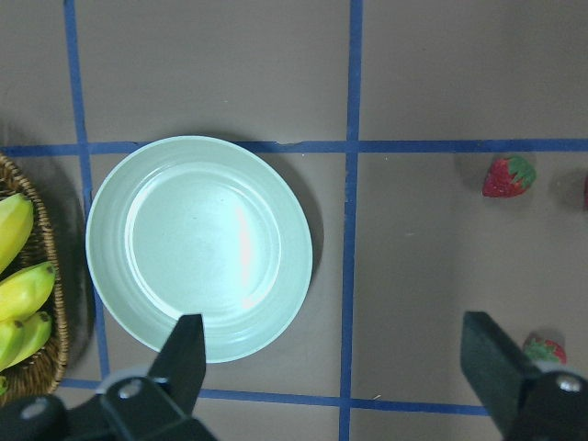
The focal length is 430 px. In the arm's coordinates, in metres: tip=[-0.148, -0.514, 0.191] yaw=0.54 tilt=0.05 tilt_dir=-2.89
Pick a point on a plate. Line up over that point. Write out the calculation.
Plate: pixel (197, 230)
Spot straight below the gripper: (331, 217)
Gap right in the picture ≈ -0.117 m
Gap up in the picture ≈ -0.010 m
Picture right, in the arm's axes = (cos(yaw), sin(yaw)) = (cos(0.54), sin(0.54)) = (0.858, 0.514)
Picture up, in the arm's axes = (-sin(yaw), cos(yaw)) = (-0.514, 0.858)
Move = gap right × picture right + gap up × picture up = -0.117 × (0.858, 0.514) + (-0.010) × (-0.514, 0.858) = (-0.095, -0.069) m
Goal = tip + move = (-0.148, -0.514) + (-0.095, -0.069) = (-0.243, -0.583) m
Length of the move = √((-0.095)² + (-0.069)²) = 0.117 m
Already lined up (within 0.02 m)? 0.117 ≥ 0.02, so no
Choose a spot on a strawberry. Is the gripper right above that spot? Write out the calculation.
Strawberry: pixel (511, 175)
Spot straight below the gripper: (331, 217)
Gap right in the picture ≈ 0.131 m
Gap up in the picture ≈ 0.038 m
Picture right, in the arm's axes = (cos(yaw), sin(yaw)) = (cos(0.54), sin(0.54)) = (0.858, 0.514)
Picture up, in the arm's axes = (-sin(yaw), cos(yaw)) = (-0.514, 0.858)
Move = gap right × picture right + gap up × picture up = 0.131 × (0.858, 0.514) + 0.038 × (-0.514, 0.858) = (0.093, 0.100) m
Goal = tip + move = (-0.148, -0.514) + (0.093, 0.100) = (-0.055, -0.414) m
Length of the move = √(0.093² + 0.100²) = 0.137 m
Lined up (within 0.02 m)? 0.137 ≥ 0.02, so no
